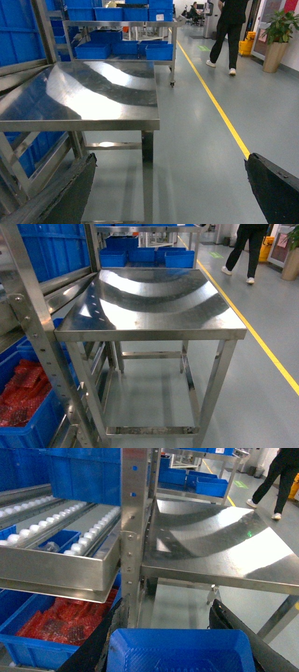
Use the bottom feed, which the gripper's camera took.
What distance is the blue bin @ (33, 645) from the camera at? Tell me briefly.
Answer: That's 59.4 centimeters.
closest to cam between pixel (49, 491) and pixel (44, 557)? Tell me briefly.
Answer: I'd say pixel (44, 557).
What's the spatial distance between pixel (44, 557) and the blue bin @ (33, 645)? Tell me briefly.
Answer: Straight line: 42.8 centimeters.
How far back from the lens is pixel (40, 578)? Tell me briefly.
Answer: 34.6 centimeters or so.
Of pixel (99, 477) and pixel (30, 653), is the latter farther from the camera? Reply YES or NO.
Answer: NO
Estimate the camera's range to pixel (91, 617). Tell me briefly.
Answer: Roughly 78.6 centimeters from the viewpoint.
